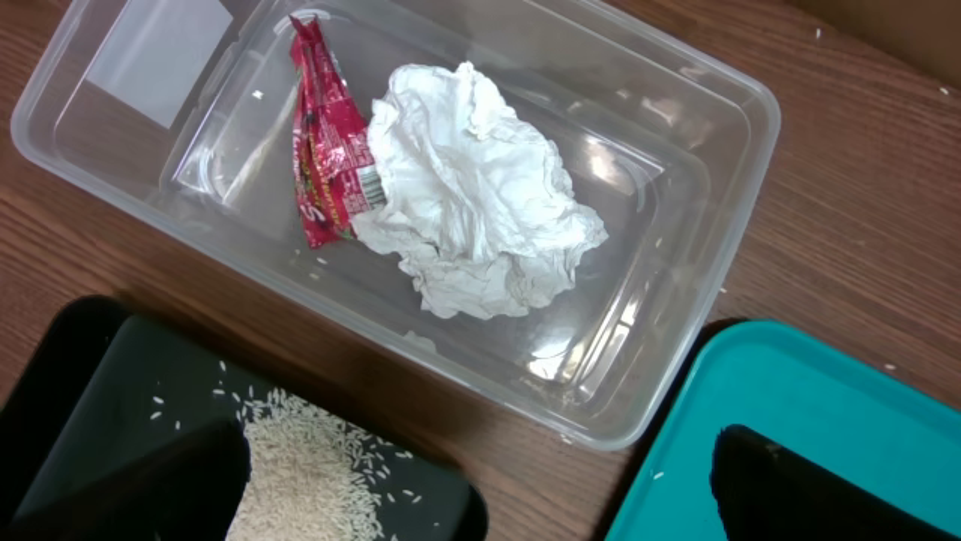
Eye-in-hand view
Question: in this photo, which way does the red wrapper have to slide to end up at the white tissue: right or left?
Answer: right

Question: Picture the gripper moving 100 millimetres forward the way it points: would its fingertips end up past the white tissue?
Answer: nope

